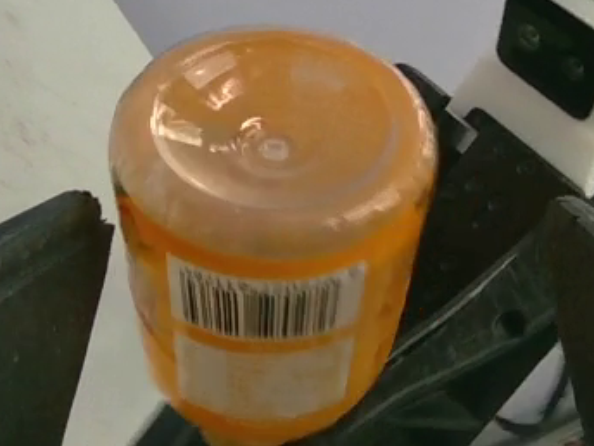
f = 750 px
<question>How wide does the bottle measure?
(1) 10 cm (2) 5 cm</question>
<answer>2</answer>
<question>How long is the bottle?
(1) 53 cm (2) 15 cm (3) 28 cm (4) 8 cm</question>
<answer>4</answer>
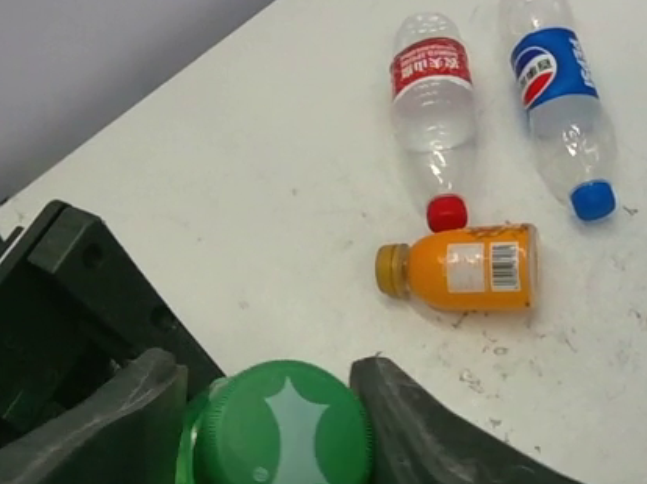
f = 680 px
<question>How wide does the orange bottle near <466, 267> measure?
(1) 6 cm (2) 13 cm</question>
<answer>1</answer>
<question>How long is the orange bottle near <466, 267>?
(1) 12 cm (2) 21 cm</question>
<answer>1</answer>
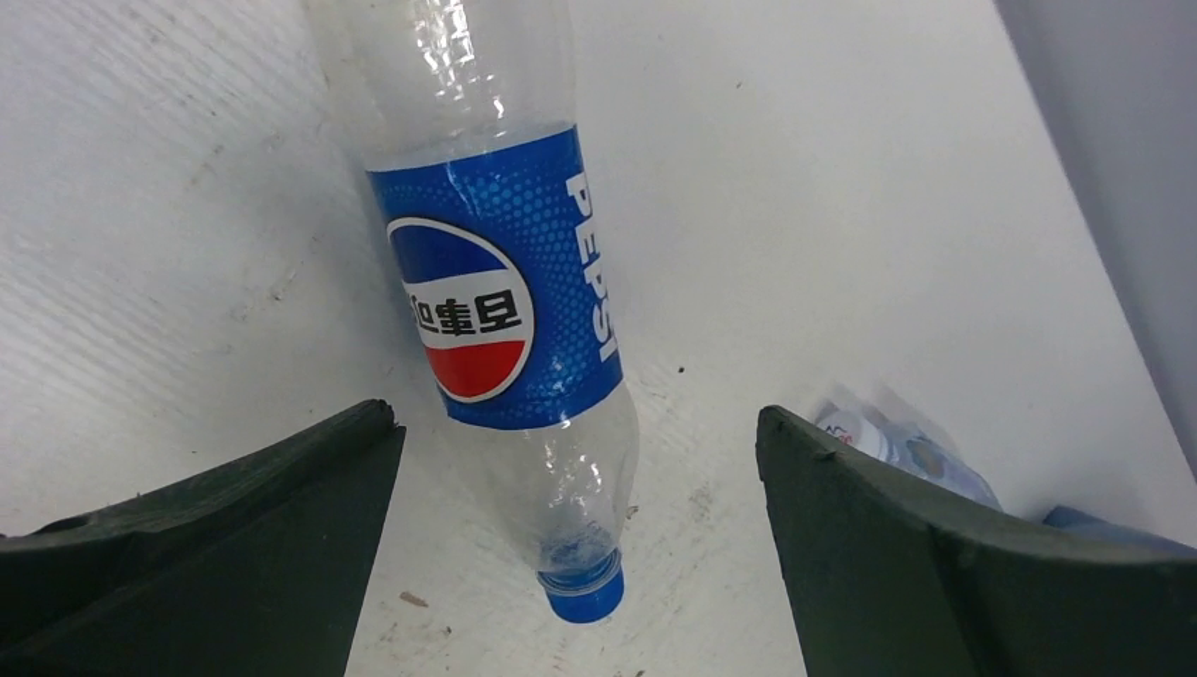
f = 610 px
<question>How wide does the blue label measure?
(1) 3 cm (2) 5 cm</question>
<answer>2</answer>
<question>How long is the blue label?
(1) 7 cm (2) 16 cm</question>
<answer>1</answer>
